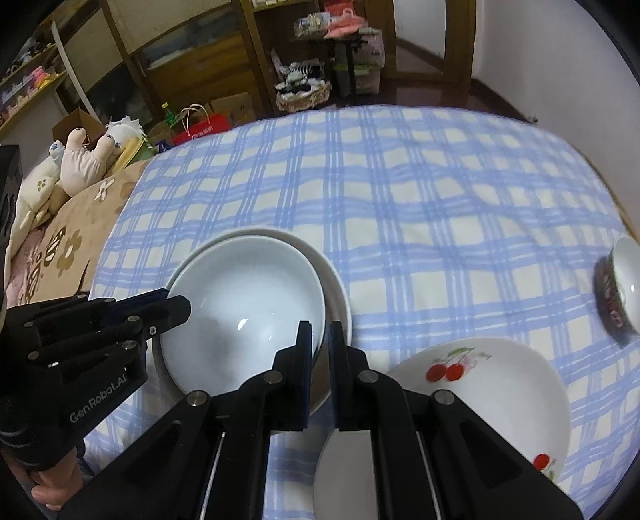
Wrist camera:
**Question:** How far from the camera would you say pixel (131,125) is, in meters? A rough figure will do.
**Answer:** around 0.66 meters

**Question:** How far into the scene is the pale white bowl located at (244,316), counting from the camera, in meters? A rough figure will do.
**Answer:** around 0.17 meters

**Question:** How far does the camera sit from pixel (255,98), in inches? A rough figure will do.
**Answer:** around 42 inches

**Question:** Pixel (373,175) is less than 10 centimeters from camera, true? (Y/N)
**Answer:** N

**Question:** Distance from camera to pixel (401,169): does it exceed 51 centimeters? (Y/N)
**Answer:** N

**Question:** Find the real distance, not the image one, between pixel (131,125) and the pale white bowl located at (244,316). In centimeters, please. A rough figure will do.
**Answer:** around 107 centimeters

